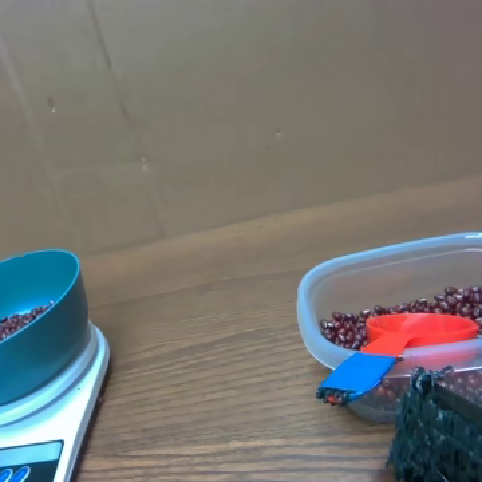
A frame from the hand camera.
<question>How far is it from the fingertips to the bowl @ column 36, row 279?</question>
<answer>About 0.39 m</answer>
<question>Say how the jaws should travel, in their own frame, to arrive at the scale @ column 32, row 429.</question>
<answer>Left: 0.12 m, down: 0.20 m, forward: 0.17 m</answer>
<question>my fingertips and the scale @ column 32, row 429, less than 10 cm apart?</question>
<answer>No</answer>
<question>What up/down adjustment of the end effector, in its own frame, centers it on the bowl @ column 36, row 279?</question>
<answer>Down: 0.15 m</answer>
